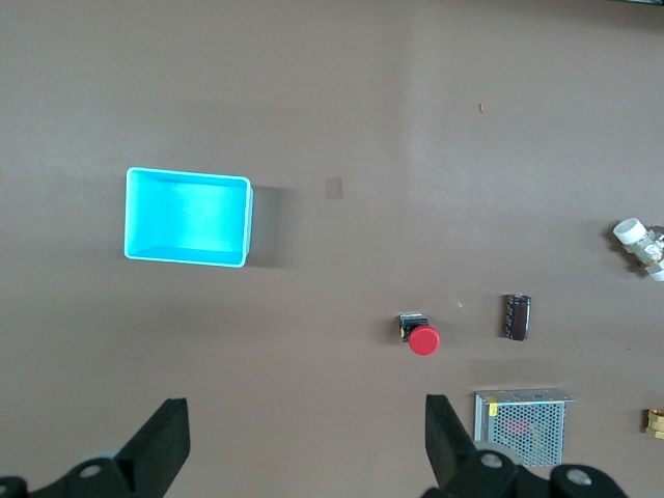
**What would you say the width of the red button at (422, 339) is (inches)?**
Roughly 1.5in.

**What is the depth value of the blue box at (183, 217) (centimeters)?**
Approximately 54.7cm.

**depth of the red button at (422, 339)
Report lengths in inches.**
19.8in, roughly.

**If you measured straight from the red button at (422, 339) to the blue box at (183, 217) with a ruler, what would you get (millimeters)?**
roughly 357mm

